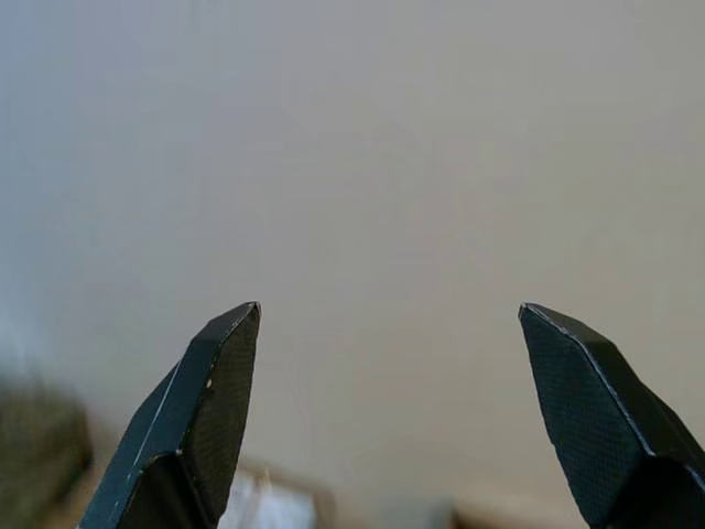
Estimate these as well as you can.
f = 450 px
camera to the spot at pixel (x=156, y=424) distance pls Answer: 6.8 cm
Tell me the distance from the camera to the spot at pixel (x=617, y=477). Answer: 7.1 cm
depth from camera for the spot at pixel (x=138, y=457) Answer: 6.3 cm
is the spot at pixel (x=681, y=504) more distant from the lens than the spot at pixel (x=550, y=386) Answer: no
Depth to the spot at pixel (x=662, y=450), please. Answer: 6.4 cm
how far between the spot at pixel (x=138, y=457) and the spot at pixel (x=662, y=450) Answer: 7.5 cm
What is the depth value of the spot at pixel (x=269, y=504)? Answer: 66.6 cm
